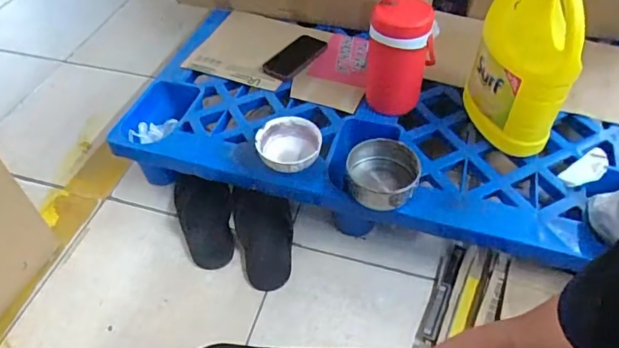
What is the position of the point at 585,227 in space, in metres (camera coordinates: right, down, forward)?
(0.429, 0.082, 0.800)

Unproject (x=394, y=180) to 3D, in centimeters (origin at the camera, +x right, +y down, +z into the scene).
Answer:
(14.5, 1.0, 86.4)

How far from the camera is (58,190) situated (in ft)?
3.472

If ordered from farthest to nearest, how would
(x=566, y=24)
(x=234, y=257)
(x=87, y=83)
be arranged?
(x=87, y=83) → (x=234, y=257) → (x=566, y=24)

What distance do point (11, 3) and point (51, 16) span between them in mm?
151

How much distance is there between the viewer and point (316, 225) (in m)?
0.988

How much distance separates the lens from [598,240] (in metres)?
0.787

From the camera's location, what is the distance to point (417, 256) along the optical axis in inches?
37.41

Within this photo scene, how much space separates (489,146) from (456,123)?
77mm

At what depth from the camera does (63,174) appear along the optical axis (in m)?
1.124

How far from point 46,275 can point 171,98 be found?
1.436 ft

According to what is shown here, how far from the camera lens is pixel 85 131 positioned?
3.991 ft

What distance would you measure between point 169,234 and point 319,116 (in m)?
0.381

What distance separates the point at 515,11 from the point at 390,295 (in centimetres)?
51.9

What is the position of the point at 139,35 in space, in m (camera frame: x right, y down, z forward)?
(-0.549, -0.447, 1.549)

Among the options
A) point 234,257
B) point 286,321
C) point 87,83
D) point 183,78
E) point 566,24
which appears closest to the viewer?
point 566,24

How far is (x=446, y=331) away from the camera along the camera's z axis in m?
0.839

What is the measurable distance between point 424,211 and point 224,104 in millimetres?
471

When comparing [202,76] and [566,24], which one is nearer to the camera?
[566,24]

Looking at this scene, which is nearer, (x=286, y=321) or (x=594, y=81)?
(x=286, y=321)

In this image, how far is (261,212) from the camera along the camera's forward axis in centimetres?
100.6

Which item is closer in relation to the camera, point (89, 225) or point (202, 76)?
point (89, 225)

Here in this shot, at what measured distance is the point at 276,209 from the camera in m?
1.004
